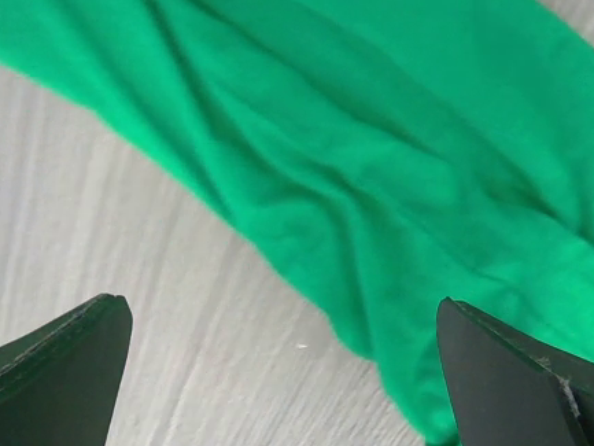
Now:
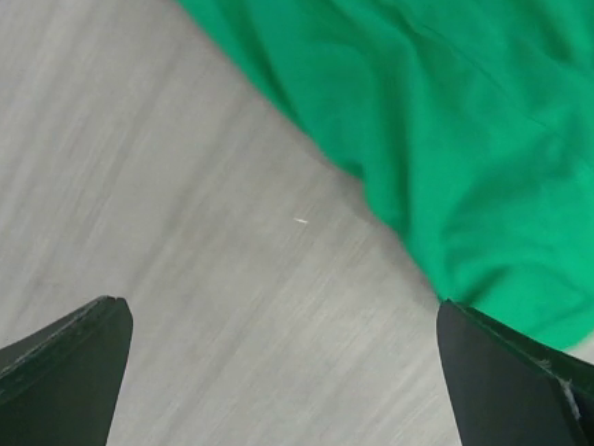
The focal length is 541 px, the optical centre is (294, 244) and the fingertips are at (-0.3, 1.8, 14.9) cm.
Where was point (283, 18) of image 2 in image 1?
[239, 183]
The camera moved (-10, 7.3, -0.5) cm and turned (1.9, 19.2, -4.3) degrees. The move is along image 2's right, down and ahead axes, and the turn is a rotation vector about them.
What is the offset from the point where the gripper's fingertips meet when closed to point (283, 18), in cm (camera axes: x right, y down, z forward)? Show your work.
Same point in image 1: (239, 183)
Lens distortion: small
Corrected for the turn = (239, 183) rotated by (-1.9, -19.2, 4.3) degrees = (47, 185)
Parallax in x = 47 - 283 = -236 px
Pixels from centre = 47 - 294 = -247 px
Depth = (focal length × move right - pixels from centre × move ahead) / parallax = (541 × (-10) - (-247) × (-0.5)) / (-236) = (-5410 - 123.5) / (-236) = -5533.5 / (-236) = 23.4 cm
Right of the camera = (x - centre x) × depth / focal length = (283 - 294) × 23.4 / 541 = -0.5 cm
Down from the camera = (y - centre y) × depth / focal length = (18 - 244) × 23.4 / 541 = -9.8 cm
Offset = (right, down, depth) - fingertips = (-0.5, -9.8, 23.4) - (-0.3, 1.8, 14.9) = (-0.2, -11.6, 8.5) cm
If I closed now, would that point be between the fingertips? no
